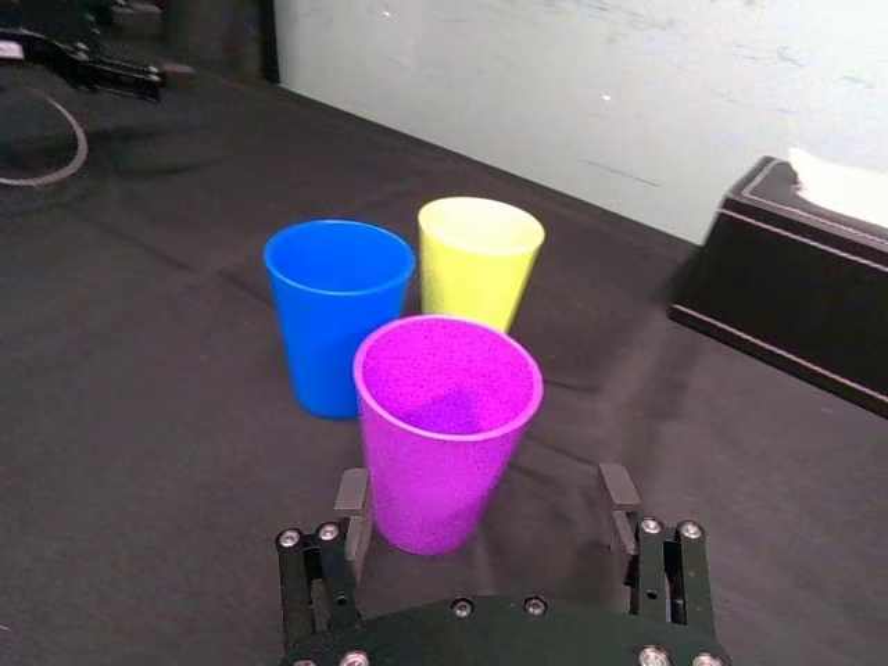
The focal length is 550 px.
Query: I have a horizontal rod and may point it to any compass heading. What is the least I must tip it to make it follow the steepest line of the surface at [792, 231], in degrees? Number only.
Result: 87
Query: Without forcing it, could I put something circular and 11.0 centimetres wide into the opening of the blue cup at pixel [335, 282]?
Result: no
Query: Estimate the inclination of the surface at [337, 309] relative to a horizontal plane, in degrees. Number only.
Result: 84
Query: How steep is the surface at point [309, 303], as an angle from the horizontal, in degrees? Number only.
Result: 84
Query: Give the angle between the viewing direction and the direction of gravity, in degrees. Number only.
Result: 53
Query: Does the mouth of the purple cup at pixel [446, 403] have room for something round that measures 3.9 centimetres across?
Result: yes
